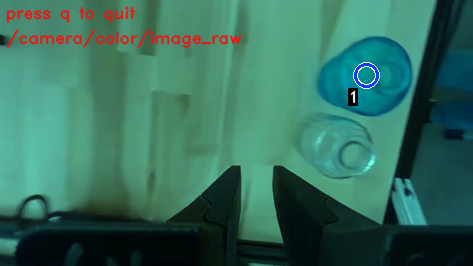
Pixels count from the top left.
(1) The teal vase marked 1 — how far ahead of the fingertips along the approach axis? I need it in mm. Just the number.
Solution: 114
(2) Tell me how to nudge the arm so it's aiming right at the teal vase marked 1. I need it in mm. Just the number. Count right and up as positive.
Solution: [100, 34]
